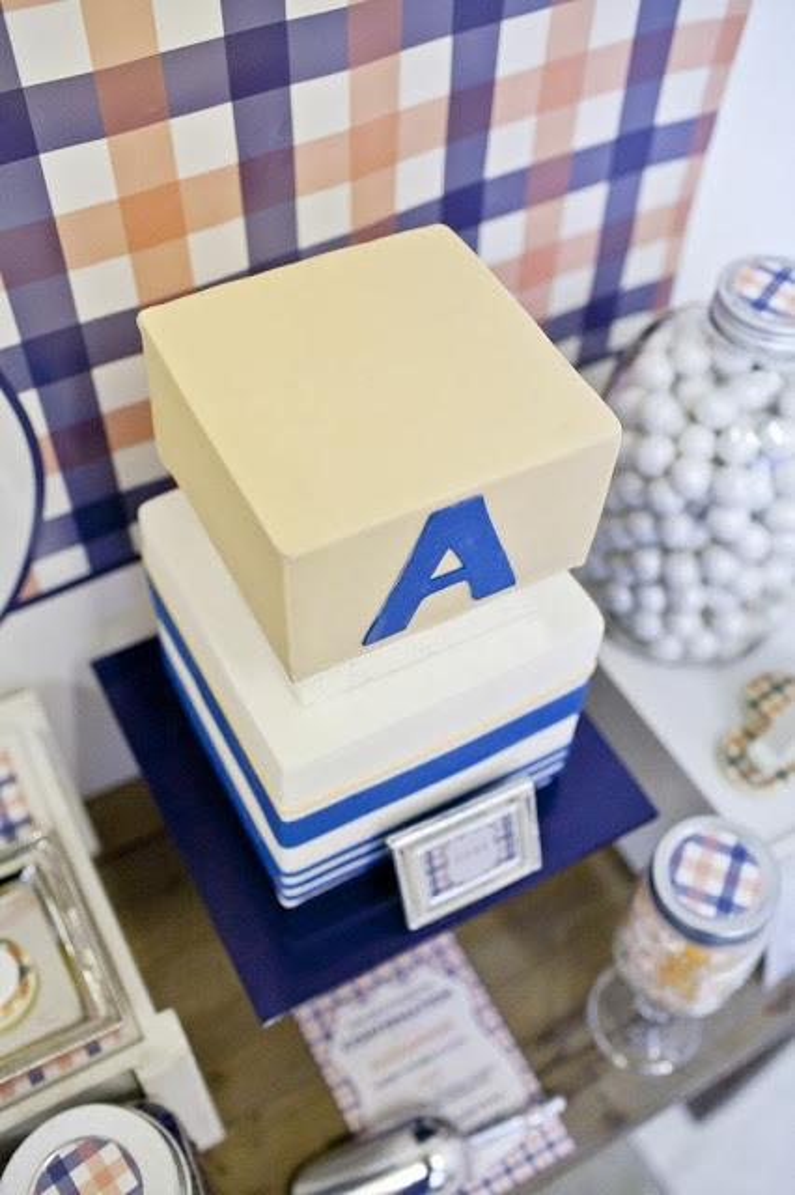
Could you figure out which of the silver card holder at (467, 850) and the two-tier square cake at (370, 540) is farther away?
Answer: silver card holder
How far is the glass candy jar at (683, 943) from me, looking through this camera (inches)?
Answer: 37.3
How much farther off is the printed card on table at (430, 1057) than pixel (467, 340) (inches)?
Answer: 9.1
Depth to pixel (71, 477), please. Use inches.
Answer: 37.5
